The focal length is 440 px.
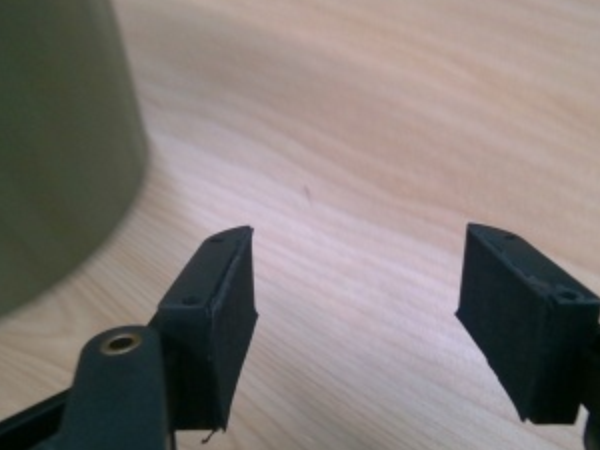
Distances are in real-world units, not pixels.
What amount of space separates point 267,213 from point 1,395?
4.49 inches

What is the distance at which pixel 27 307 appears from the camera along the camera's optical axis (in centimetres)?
16.8

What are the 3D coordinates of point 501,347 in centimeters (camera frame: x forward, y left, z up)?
(8.2, -3.9, -2.4)

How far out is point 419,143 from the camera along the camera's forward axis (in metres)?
0.217

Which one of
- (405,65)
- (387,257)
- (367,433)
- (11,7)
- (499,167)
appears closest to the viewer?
(11,7)

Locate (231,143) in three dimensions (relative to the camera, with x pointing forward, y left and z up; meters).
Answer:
(0.218, 0.034, 0.041)

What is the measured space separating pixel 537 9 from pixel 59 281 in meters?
0.336

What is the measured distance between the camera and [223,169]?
0.208m

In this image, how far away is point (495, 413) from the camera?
0.469ft

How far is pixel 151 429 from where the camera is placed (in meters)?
0.051

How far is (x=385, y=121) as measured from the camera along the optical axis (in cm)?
22.7

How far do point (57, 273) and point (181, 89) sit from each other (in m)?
0.122

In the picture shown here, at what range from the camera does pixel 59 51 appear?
0.129 meters

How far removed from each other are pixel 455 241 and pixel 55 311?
16.1cm

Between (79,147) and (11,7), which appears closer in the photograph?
(11,7)

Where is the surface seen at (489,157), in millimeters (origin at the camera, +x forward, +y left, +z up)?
(212, -94, 34)

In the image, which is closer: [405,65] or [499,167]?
[499,167]

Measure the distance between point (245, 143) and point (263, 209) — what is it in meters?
0.043

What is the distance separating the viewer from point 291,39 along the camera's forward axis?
27.2 cm

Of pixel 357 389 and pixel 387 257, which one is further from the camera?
pixel 387 257

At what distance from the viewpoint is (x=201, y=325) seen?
70 mm

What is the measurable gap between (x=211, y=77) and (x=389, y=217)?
0.133 metres

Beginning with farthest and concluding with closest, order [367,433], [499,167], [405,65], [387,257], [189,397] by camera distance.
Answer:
[405,65] → [499,167] → [387,257] → [367,433] → [189,397]
